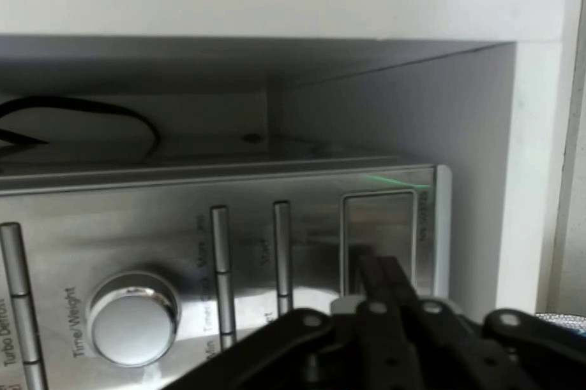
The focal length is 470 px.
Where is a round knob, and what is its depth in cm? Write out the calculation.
Location: (133, 311)
Endpoints: (133, 271), (133, 366)
Span in pixels = 366 - 271 = 95 px
Actual span ≈ 2.9 cm
Distance from the camera = focal length · actual span / span in pixels = 470 · 2.9 / 95 = 14.3 cm
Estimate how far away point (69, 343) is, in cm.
15.2
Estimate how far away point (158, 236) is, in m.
0.151
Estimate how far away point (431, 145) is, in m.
0.210
